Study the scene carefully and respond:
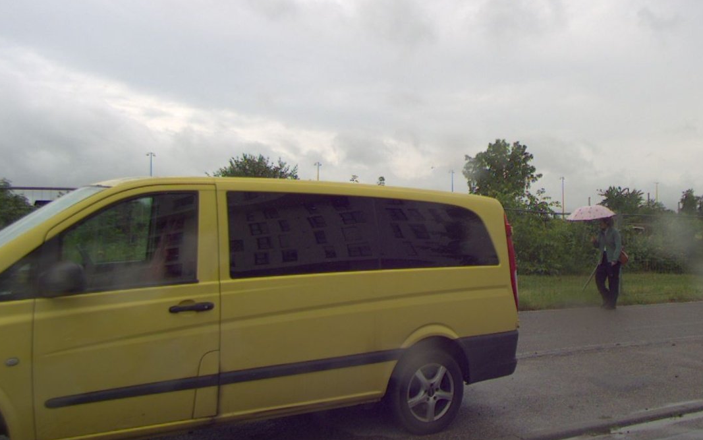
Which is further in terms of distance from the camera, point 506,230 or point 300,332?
point 506,230

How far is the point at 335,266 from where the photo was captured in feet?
15.1

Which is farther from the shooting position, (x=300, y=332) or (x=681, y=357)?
(x=681, y=357)

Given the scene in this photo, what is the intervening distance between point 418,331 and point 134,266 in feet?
6.81

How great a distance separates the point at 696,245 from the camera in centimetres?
2584

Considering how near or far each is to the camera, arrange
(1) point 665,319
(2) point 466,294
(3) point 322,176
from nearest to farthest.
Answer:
(3) point 322,176
(2) point 466,294
(1) point 665,319

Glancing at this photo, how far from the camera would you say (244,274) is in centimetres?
438

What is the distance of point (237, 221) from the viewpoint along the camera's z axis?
443cm

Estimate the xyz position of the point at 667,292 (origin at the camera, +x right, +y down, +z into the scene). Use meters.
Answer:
(7.06, 1.56, 13.94)

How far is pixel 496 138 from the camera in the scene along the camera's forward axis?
255 feet

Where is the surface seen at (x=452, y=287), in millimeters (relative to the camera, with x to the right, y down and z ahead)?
(809, 511, 5094)

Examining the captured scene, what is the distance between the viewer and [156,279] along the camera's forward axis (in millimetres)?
4360

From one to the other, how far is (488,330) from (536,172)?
76.0 metres

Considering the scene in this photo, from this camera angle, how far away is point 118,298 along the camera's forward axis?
400 cm

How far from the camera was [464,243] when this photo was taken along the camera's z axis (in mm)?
5243

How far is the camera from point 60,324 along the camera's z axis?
3842 mm

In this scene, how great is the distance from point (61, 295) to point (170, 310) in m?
0.60

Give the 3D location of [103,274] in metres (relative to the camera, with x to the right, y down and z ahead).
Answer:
(-1.47, 0.31, 4.00)

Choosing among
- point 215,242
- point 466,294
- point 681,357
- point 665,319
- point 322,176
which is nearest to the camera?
point 215,242

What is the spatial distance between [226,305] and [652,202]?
56.1 m

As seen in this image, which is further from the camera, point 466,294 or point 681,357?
point 681,357

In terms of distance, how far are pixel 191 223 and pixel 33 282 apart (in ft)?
3.06

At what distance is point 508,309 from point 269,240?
221cm
